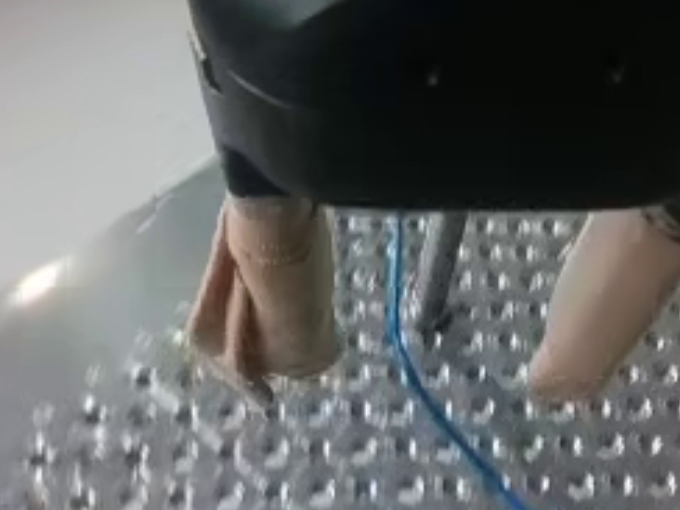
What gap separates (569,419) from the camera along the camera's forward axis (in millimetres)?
287

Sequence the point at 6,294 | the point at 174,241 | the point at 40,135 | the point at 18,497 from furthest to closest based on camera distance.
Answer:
the point at 40,135 > the point at 174,241 > the point at 6,294 > the point at 18,497

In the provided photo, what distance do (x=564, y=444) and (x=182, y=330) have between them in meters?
0.138

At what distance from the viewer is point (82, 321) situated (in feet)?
0.986

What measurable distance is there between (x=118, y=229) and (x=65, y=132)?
0.062m

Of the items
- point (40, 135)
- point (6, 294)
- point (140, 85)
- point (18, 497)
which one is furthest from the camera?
point (140, 85)

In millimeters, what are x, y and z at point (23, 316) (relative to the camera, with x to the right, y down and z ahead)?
(-109, 21, 301)

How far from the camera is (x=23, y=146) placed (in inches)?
14.03

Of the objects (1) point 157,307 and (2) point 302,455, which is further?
(1) point 157,307

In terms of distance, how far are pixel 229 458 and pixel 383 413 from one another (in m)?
0.053

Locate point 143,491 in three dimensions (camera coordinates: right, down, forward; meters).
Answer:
(-0.060, 0.073, 0.262)

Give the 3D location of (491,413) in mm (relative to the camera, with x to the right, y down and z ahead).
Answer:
(52, 55, 287)

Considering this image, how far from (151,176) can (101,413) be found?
110mm

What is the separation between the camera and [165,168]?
0.354 meters

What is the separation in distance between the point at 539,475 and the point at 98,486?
0.139 metres

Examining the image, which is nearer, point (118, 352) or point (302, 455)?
point (302, 455)

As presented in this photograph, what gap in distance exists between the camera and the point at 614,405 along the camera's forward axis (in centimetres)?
29.2

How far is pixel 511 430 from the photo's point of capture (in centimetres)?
28.3

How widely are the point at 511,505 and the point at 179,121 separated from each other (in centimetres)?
21.4

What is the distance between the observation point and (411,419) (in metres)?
0.283

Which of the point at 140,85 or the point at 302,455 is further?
the point at 140,85

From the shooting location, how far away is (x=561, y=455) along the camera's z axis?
0.277m

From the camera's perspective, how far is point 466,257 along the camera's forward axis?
1.091 ft
